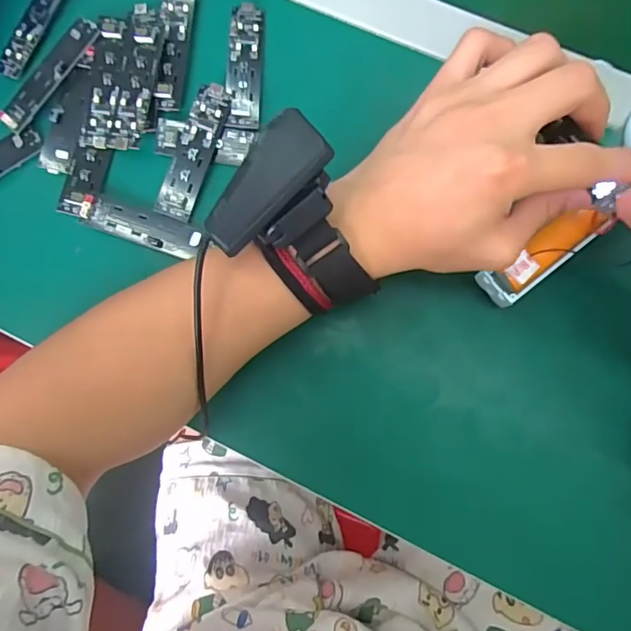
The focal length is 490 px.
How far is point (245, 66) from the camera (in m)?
0.341
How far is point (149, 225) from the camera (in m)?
0.330
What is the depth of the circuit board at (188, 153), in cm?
33.1
